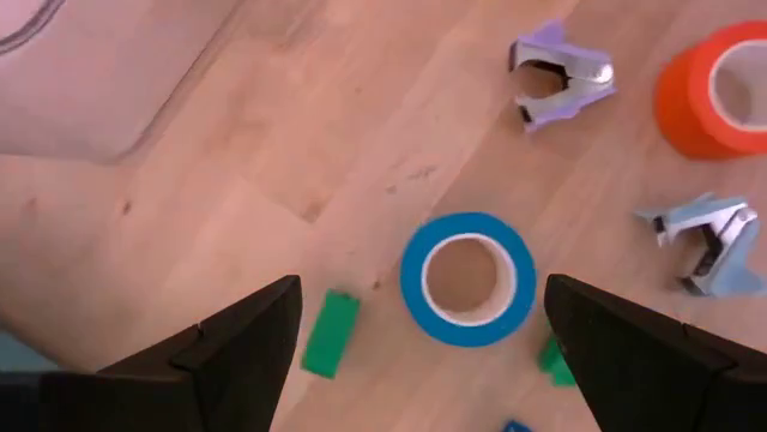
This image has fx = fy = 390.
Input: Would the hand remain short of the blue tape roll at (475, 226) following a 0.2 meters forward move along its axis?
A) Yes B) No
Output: B
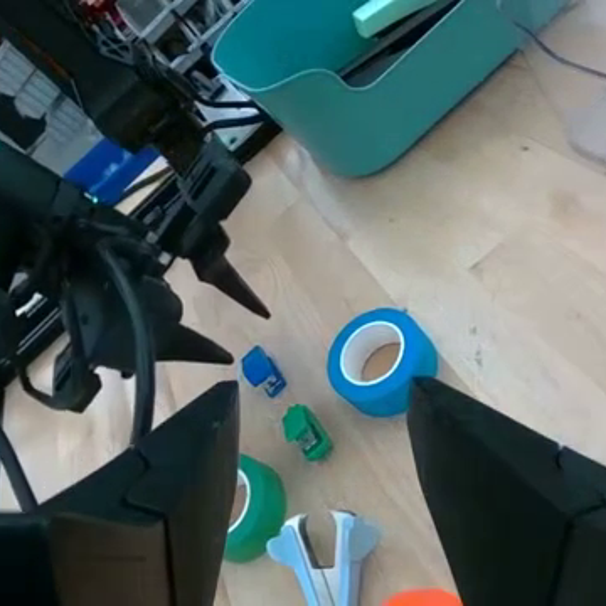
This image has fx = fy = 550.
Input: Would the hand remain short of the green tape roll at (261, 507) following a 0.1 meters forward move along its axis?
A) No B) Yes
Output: B
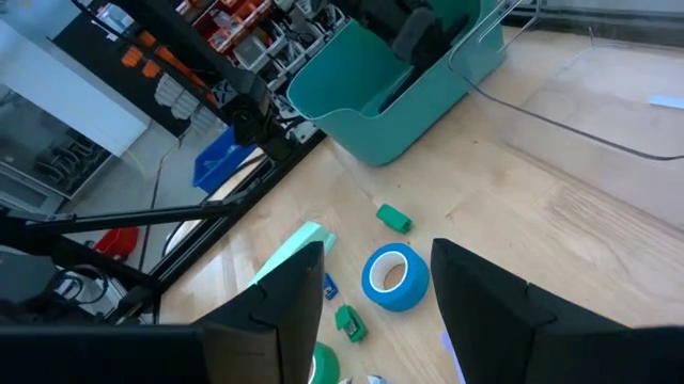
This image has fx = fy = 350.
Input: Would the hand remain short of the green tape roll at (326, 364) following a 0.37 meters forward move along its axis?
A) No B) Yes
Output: A
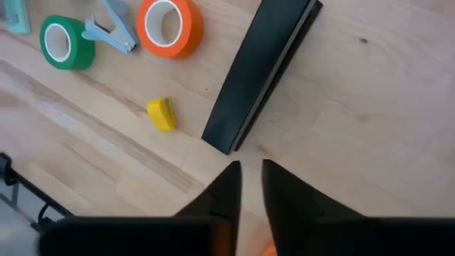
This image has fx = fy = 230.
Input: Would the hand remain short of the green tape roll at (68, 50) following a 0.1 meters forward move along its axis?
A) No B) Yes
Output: B
